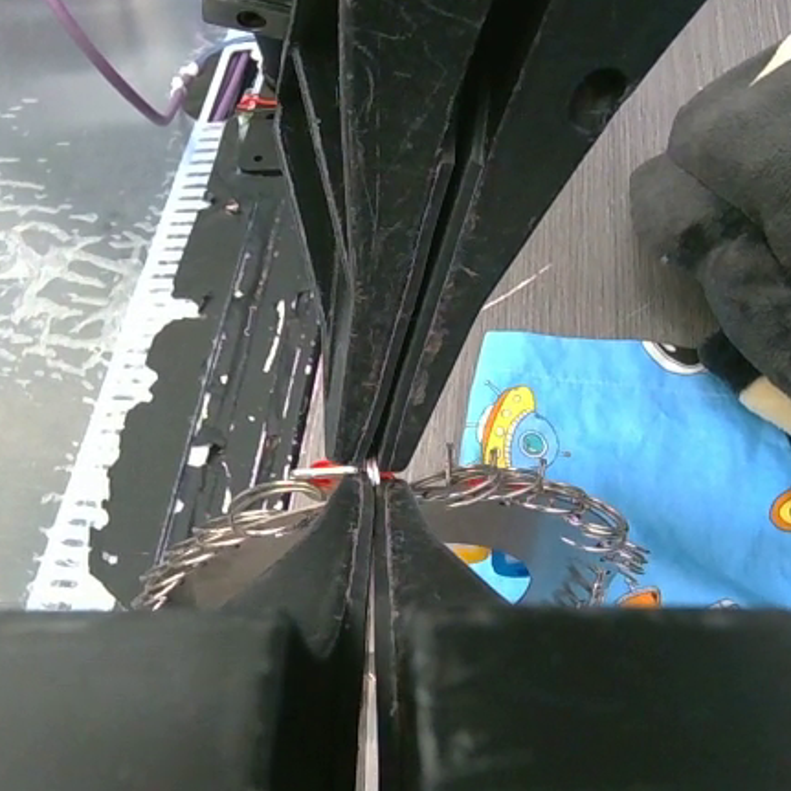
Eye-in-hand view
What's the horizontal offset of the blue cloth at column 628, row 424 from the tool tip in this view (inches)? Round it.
Right: 5 in

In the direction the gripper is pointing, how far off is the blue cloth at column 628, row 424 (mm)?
143 mm

